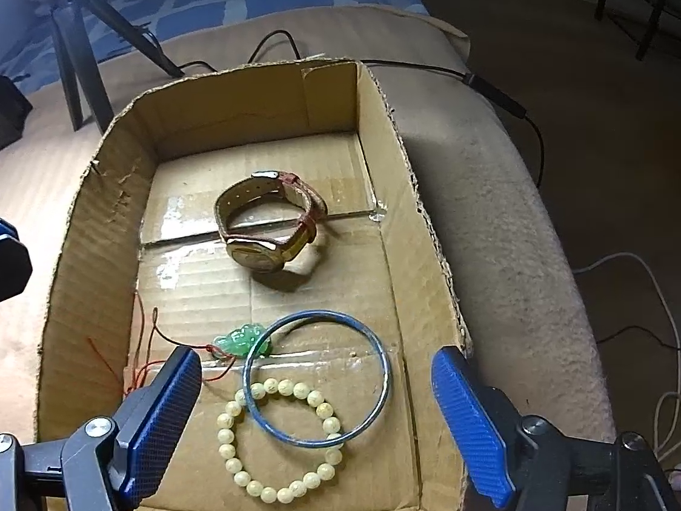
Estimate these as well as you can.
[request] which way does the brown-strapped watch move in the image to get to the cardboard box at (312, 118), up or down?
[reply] Up
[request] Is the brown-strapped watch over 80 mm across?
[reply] No
